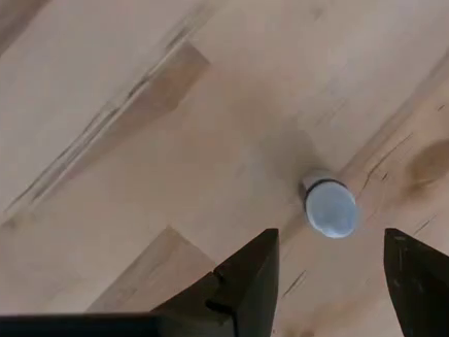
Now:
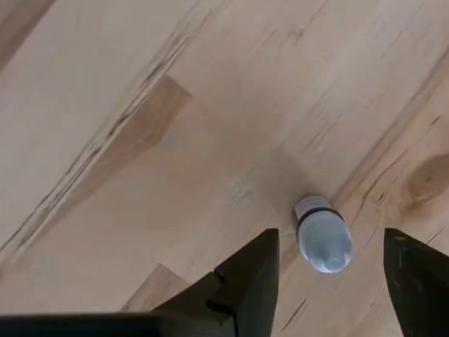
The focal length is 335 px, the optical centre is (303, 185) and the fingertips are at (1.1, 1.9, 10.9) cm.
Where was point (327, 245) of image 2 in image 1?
[334, 212]
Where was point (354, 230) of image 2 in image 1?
[359, 203]
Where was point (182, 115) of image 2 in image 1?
[200, 83]
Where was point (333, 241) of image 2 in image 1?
[339, 208]
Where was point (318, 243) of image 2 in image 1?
[325, 210]
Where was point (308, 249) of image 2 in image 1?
[315, 216]
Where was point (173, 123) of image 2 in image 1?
[191, 89]
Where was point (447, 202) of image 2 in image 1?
[447, 186]
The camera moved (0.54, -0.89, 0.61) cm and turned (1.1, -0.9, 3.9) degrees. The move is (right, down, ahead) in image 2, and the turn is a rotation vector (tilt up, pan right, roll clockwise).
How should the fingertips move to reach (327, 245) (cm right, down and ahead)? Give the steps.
In image 1: (334, 212)
Lens distortion: small
With the camera's turn undone = (334, 212) rotated by (-1.1, 0.9, -3.9) degrees = (341, 216)
Shift in y = 216 − 245 = -29 px
Pixels from centre = 216 − 185 = 31 px
Depth = (focal length × move down − pixels from centre × move ahead) / shift = (335 × (-0.89) − 31 × 0.61) / (-29) = (-298.15 − 18.91) / (-29) = -317.06 / (-29) = 10.9 cm
Right of the camera = (x − centre x) × depth / focal length = (327 − 303) × 10.9 / 335 = 0.8 cm
Down from the camera = (y − centre y) × depth / focal length = (245 − 185) × 10.9 / 335 = 2.0 cm
Offset = (right, down, depth) − fingertips = (0.8, 2.0, 10.9) − (1.1, 1.9, 10.9) = (-0.3, 0.1, 0.0) cm
Between the fingers? yes
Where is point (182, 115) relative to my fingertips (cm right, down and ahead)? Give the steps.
In image 1: (200, 83)
Lens distortion: small
With the camera's turn undone = (200, 83) rotated by (-1.1, 0.9, -3.9) degrees = (200, 97)
Shift in x = 200 − 182 = 18 px
Pixels from centre = 200 − 303 = -103 px
Depth = (focal length × move right − pixels from centre × move ahead) / shift = (335 × 0.54 − (-103) × 0.61) / 18 = (180.9 − (-62.83)) / 18 = 243.73 / 18 = 13.5 cm
Right of the camera = (x − centre x) × depth / focal length = (182 − 303) × 13.5 / 335 = -4.9 cm
Down from the camera = (y − centre y) × depth / focal length = (115 − 185) × 13.5 / 335 = -2.8 cm
Offset = (right, down, depth) − fingertips = (-4.9, -2.8, 13.5) − (1.1, 1.9, 10.9) = (-6.0, -4.7, 2.6) cm
Between the fingers? no
